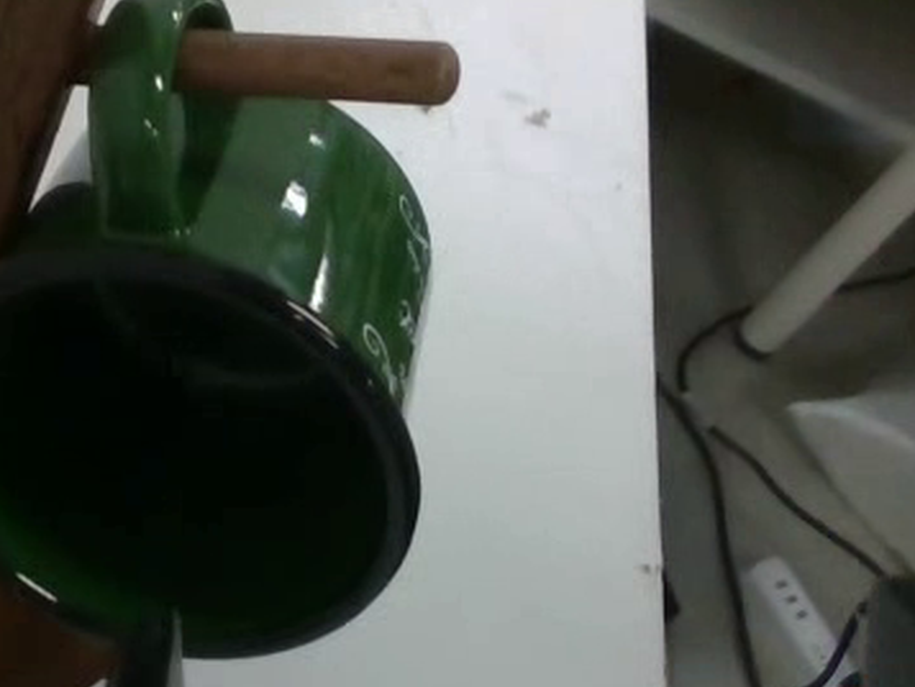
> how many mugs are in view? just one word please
one
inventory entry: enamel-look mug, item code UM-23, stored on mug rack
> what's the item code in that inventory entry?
the item code is UM-23.
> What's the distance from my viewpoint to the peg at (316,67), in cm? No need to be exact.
25 cm.
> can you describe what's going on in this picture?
a shiny green mug with a dark rim hangs by its handle from a wooden peg, over a white surface. to the right, past the edge of that surface, there's a floor with dark cables, a pale pole and part of a white power strip.
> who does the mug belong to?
i can't tell who owns it from the photo.
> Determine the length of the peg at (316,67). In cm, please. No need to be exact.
5 cm.
